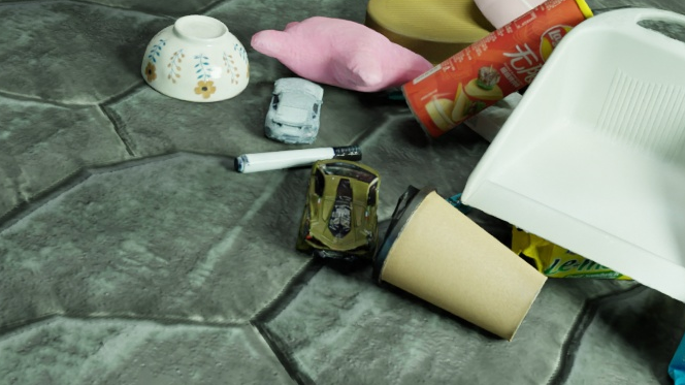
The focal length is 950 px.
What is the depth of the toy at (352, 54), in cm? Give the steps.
Edges: (257, 32), (425, 71)
True span across the line of sight ~ 19.6 cm
Apparent span = sqrt((425 - 257)**2 + (71 - 32)**2) = 172 px
Depth = focal length * true span / apparent span = 950 * 19.6 / 172 = 108.3 cm
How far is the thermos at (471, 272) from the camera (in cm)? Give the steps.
Edges: (388, 226), (537, 296)
True span across the line of sight ~ 13.7 cm
Apparent span = sqrt((537 - 388)**2 + (296 - 226)**2) = 165 px
Depth = focal length * true span / apparent span = 950 * 13.7 / 165 = 78.9 cm
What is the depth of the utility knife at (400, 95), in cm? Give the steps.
Edges: (380, 92), (522, 96)
True span across the line of sight ~ 16.3 cm
Apparent span = sqrt((522 - 380)**2 + (96 - 92)**2) = 142 px
Depth = focal length * true span / apparent span = 950 * 16.3 / 142 = 109.0 cm
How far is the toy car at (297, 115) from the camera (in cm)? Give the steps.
Edges: (294, 77), (294, 144)
True span across the line of sight ~ 7.1 cm
Apparent span = 144 - 77 = 67 px
Depth = focal length * true span / apparent span = 950 * 7.1 / 67 = 100.7 cm
